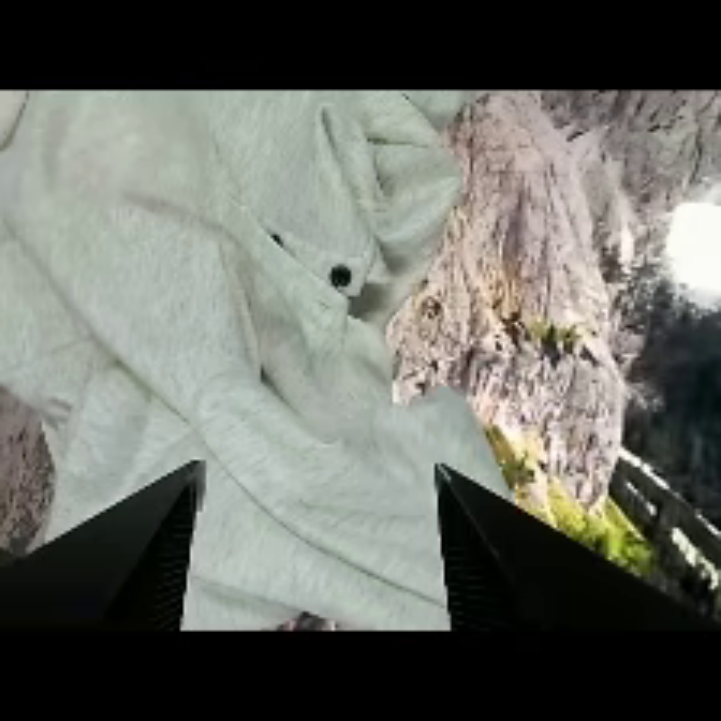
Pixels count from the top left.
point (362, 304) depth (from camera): 19.1 inches
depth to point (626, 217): 17.3 inches
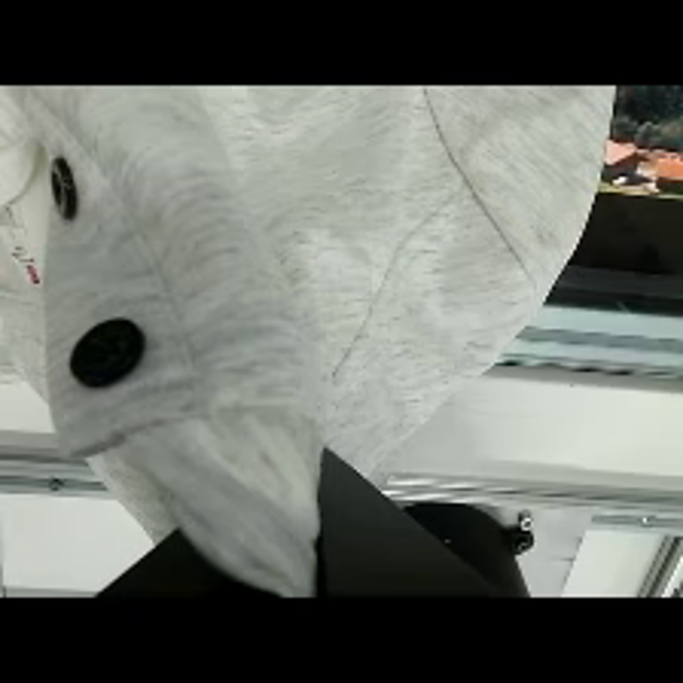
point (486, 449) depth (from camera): 18.6 inches
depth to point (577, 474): 19.2 inches
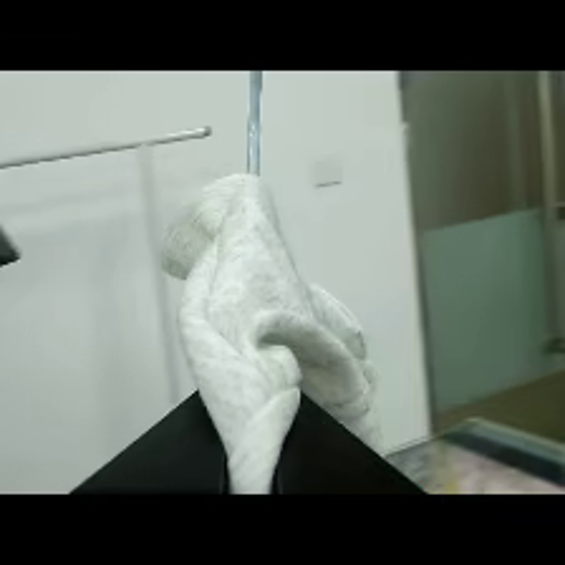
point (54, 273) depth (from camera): 38.8 inches
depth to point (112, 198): 39.6 inches
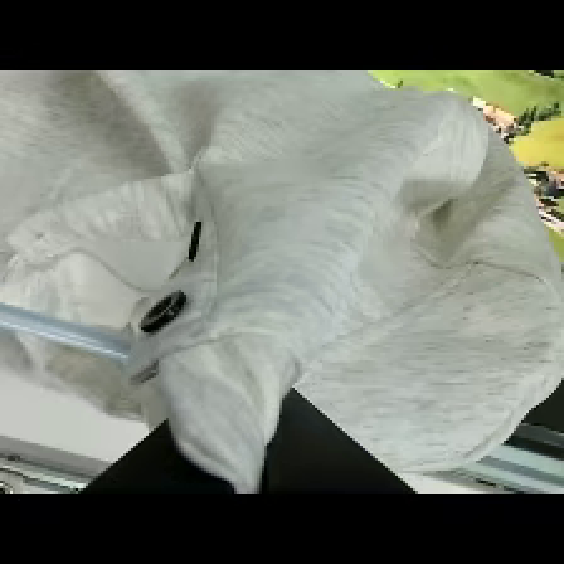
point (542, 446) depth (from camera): 20.8 inches
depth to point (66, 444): 20.4 inches
